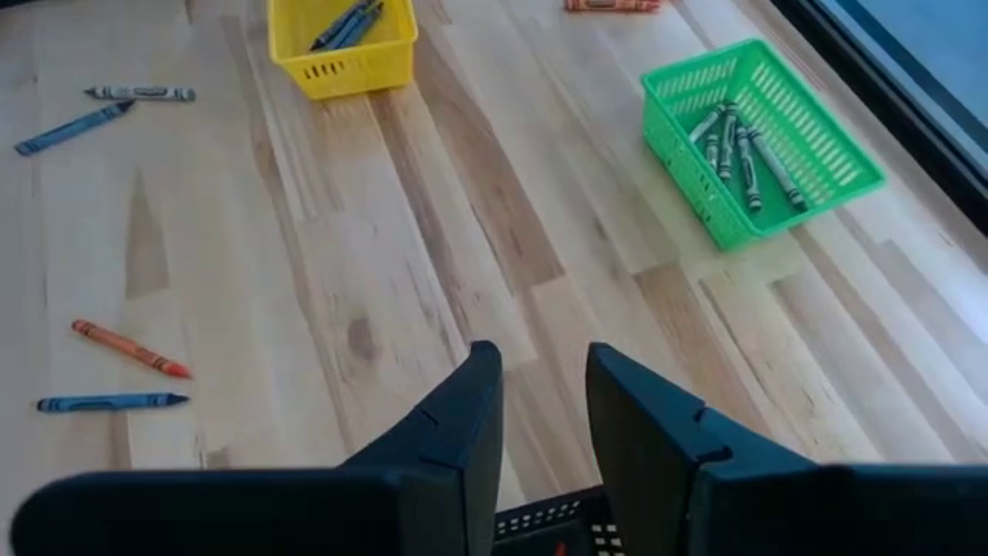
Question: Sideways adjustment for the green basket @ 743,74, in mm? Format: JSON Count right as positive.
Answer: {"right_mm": 187}

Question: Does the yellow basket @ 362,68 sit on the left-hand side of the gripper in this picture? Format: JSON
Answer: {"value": true}

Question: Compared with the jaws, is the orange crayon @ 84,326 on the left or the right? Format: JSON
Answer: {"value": "left"}

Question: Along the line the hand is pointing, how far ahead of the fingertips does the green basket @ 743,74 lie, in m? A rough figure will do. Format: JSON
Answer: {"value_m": 0.35}

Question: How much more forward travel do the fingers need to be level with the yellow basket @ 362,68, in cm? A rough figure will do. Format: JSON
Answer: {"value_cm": 34}

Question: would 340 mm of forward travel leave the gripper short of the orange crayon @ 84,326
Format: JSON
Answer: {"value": false}

